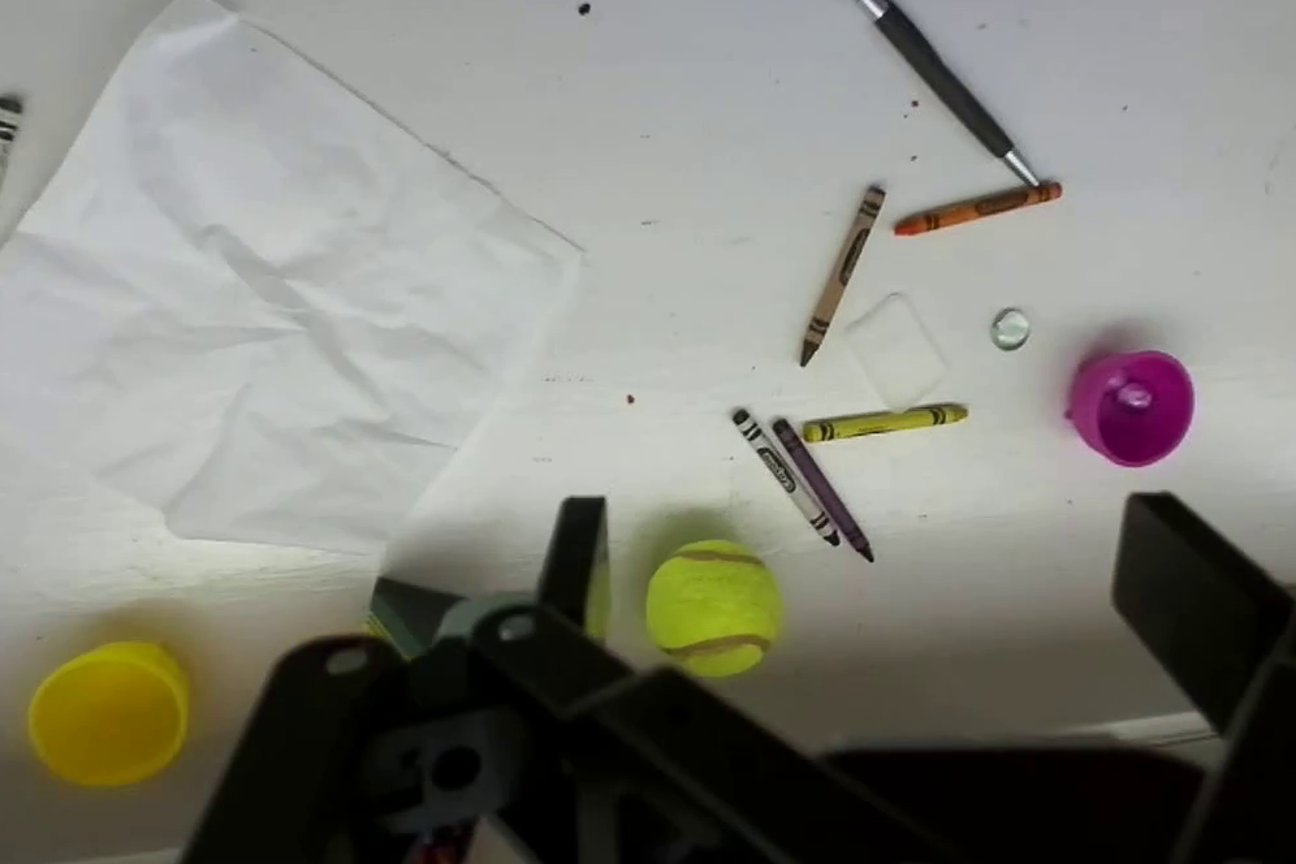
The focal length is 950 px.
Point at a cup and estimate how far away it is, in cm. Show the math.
Location: (1104, 410)
Endpoints: (1067, 400), (1192, 414)
Size in the image = √((1192 − 1067)² + (414 − 400)²) = 126 px
Physical size ≈ 6.3 cm
Distance from the camera = focal length × physical size / size in the image = 950 × 6.3 / 126 = 47.5 cm
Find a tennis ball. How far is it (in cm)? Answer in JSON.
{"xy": [713, 609], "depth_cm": 42.2}
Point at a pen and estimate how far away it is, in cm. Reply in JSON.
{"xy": [944, 78], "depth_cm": 45.1}
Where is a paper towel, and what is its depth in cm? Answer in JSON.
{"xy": [279, 303], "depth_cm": 40.7}
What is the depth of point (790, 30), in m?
0.437
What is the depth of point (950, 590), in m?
0.520
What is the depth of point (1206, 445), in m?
0.537
